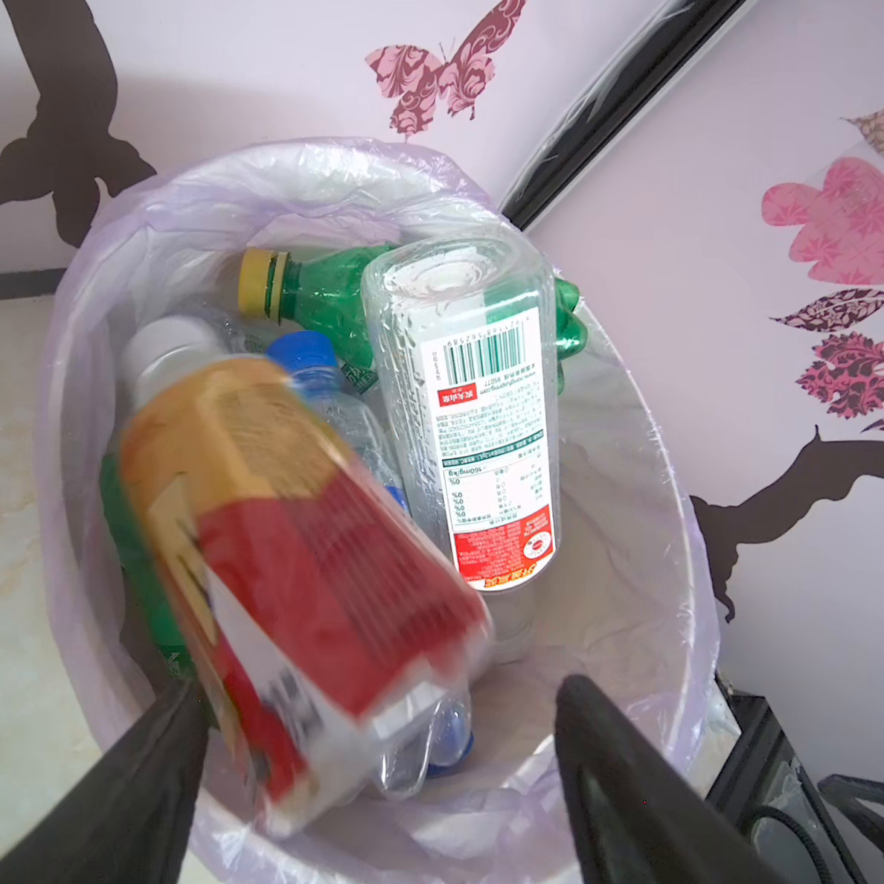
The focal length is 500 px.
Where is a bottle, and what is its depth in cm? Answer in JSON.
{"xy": [460, 305], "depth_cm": 18.6}
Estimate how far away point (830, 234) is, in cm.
54.7
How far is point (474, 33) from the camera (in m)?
0.481
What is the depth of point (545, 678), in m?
0.261
